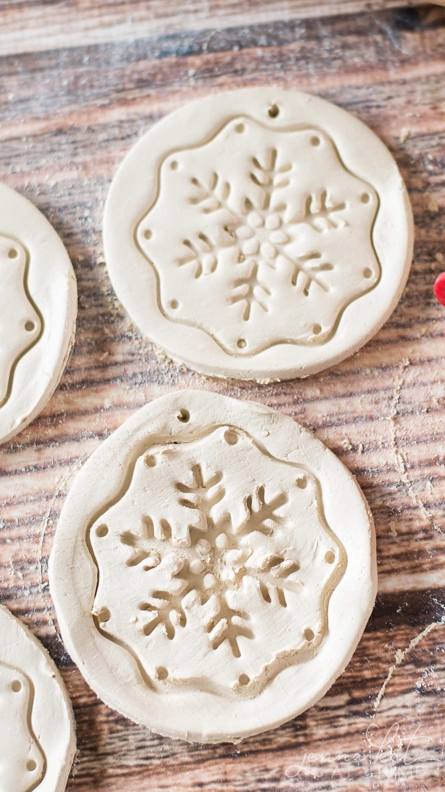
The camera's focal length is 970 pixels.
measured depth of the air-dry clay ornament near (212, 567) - 217 millimeters.
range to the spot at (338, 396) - 233 millimeters.
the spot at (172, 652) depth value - 211 millimeters.
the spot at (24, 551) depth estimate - 226 millimeters.
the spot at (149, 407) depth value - 225 millimeters.
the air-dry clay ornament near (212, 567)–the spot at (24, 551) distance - 45 millimeters.
